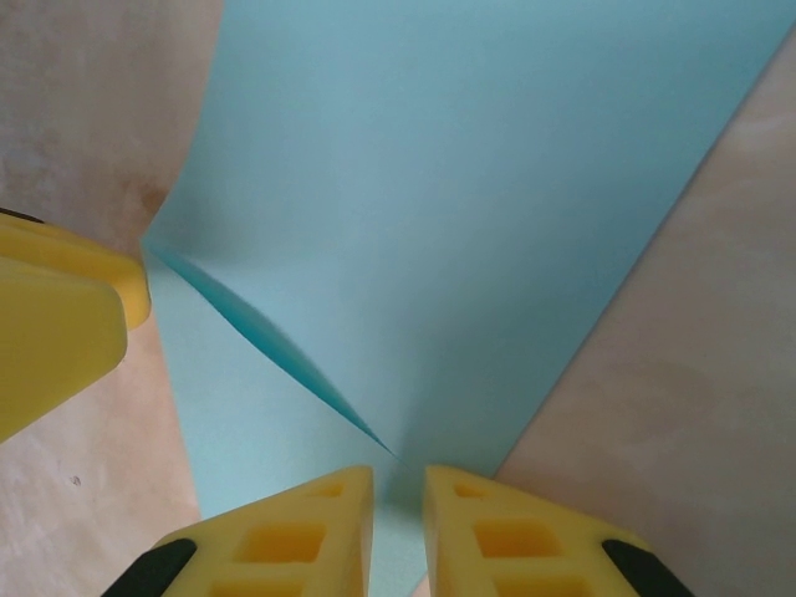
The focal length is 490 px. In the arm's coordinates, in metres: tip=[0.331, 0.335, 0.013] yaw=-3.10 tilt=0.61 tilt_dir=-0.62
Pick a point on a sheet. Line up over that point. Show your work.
Sheet: at (473, 187)
Going straight down, the gripper lands at: (414, 477)
Offset right in the image ≈ 0.012 m
Offset up in the image ≈ 0.057 m
Image right, in the arm's axes = (cos(yaw), sin(yaw)) = (cos(-3.10), sin(-3.10)) = (-0.999, -0.042)
Image up, in the arm's axes = (-sin(yaw), cos(yaw)) = (0.042, -0.999)
Move = offset right × image right + offset up × image up = 0.012 × (-0.999, -0.042) + 0.057 × (0.042, -0.999) = (-0.010, -0.057) m
Target = tip + move = (0.331, 0.335) + (-0.010, -0.057) = (0.321, 0.278) m
Length of the move = √((-0.010)² + (-0.057)²) = 0.058 m
Lined up to begin with (within 0.02 m)? 0.058 ≥ 0.02, so no
